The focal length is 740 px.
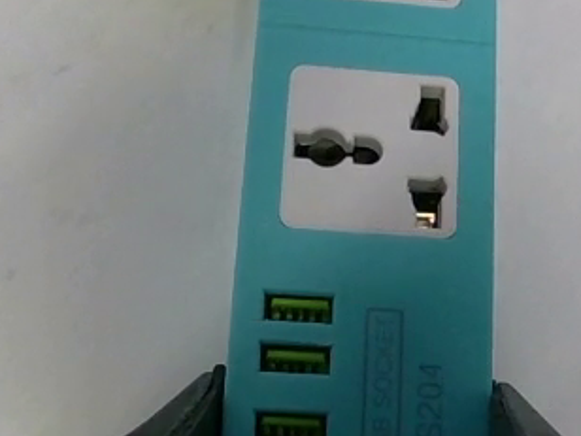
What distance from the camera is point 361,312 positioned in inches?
5.29

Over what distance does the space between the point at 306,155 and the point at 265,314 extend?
32 mm

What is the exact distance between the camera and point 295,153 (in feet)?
0.48

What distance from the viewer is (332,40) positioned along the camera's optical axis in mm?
151

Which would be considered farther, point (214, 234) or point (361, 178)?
point (214, 234)

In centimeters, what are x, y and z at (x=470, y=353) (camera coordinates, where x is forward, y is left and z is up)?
(13.3, -3.3, -2.5)

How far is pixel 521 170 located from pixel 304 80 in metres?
0.07

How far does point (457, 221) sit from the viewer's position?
14.0 centimetres

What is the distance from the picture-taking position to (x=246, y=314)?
0.14 m

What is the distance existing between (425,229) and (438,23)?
43 millimetres

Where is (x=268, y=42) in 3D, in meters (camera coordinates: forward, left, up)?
(0.151, 0.004, 0.034)

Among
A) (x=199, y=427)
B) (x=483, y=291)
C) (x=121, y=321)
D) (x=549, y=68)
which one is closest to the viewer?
(x=199, y=427)

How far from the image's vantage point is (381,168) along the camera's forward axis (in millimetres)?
142

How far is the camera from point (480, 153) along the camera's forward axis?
0.472 feet

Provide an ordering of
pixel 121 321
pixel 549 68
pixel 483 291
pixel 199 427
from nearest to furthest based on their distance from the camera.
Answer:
pixel 199 427 < pixel 483 291 < pixel 121 321 < pixel 549 68

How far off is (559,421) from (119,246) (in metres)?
0.11

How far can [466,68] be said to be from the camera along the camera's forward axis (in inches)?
5.86

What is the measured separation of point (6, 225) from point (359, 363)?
8.1 cm

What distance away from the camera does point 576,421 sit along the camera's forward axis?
0.561 feet

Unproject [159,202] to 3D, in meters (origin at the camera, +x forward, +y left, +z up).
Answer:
(0.170, 0.028, 0.003)

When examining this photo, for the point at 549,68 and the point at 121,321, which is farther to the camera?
the point at 549,68

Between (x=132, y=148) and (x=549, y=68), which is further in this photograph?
(x=549, y=68)
